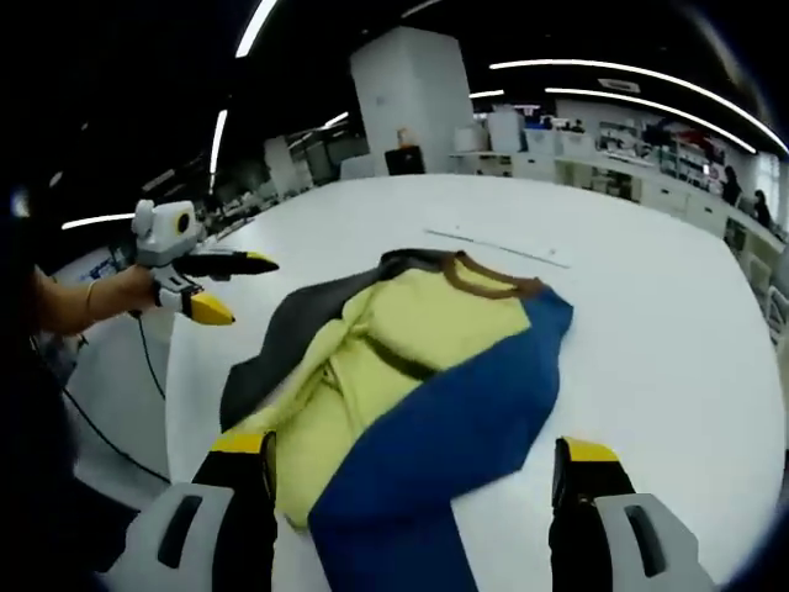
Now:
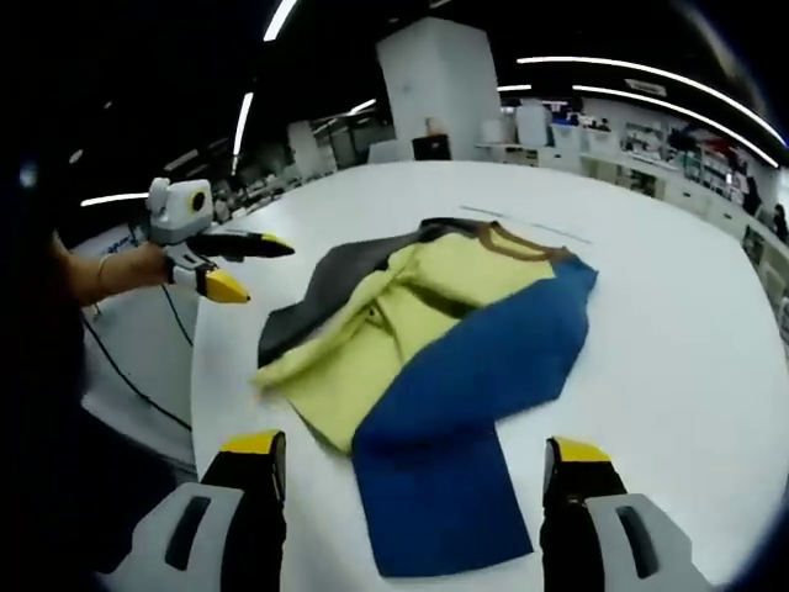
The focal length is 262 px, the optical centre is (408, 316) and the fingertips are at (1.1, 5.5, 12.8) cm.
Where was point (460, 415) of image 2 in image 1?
[418, 493]
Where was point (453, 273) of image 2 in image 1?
[410, 325]
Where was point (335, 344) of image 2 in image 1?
[291, 412]
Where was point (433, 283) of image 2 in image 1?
[388, 339]
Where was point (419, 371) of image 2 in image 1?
[377, 442]
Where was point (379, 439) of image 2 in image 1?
[334, 520]
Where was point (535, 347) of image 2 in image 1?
[500, 411]
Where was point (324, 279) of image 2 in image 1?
[280, 331]
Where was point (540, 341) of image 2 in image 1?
[506, 404]
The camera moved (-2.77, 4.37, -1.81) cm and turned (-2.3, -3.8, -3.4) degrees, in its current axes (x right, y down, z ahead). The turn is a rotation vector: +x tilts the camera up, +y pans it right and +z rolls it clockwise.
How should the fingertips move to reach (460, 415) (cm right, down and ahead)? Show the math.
Same point in image 1: (418, 493)
Lens distortion: too large to triangulate
Estimated depth ≈ 15.7 cm
Right of the camera ≈ 3.3 cm
Down from the camera ≈ 6.3 cm
From the fingertips = (right, down, depth) − fingertips = (3.3, 6.3, 15.7) − (1.1, 5.5, 12.8) = (2.2, 0.8, 2.9) cm
If I closed now, would that point be between the fingertips? no
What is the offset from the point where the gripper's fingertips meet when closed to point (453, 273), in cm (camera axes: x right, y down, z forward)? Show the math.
Same point in image 1: (410, 325)
Lens distortion: small
Corrected for the turn = (410, 325) rotated by (2.3, 3.8, 3.4) degrees = (427, 315)
Parallax in y = 315 − 273 = 42 px
Pixels from centre = 315 − 316 = -1 px
Depth = (focal length × move down − pixels from centre × move ahead) ÷ parallax = (262 × 4.37 − (-1) × (-1.81)) ÷ 42 = (1144.94 − 1.81) ÷ 42 = 1143.13 ÷ 42 = 27.2 cm
Right of the camera ≈ 4.7 cm
Down from the camera ≈ -4.6 cm
From the fingertips = (right, down, depth) − fingertips = (4.7, -4.6, 27.2) − (1.1, 5.5, 12.8) = (3.6, -10.1, 14.4) cm
If I closed now, would that point be between the fingertips? no
